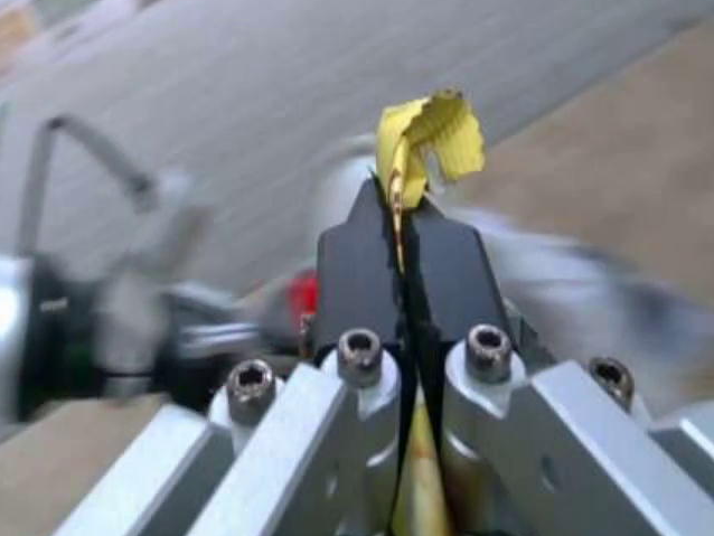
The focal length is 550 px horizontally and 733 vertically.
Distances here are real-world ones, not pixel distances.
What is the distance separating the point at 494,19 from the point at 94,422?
3.773 feet

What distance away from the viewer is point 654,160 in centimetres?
87.1

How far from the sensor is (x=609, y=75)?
3.510 feet

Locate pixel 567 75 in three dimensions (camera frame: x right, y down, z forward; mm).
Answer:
(434, -299, 1113)

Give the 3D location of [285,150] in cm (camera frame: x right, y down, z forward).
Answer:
(-17.6, -21.7, 131.6)

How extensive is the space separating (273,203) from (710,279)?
79.7cm

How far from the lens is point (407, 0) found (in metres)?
1.651

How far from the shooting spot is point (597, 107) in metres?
1.002

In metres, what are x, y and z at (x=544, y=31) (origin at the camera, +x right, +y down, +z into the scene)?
(0.439, -0.417, 1.259)

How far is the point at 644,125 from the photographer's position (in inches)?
36.51

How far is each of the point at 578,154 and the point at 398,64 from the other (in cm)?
58.9

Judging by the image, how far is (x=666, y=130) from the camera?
906mm

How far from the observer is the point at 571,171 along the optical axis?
36.33 inches

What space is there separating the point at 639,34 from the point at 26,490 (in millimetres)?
1280

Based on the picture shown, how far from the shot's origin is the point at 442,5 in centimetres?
154.2

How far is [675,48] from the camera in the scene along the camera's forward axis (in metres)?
1.041
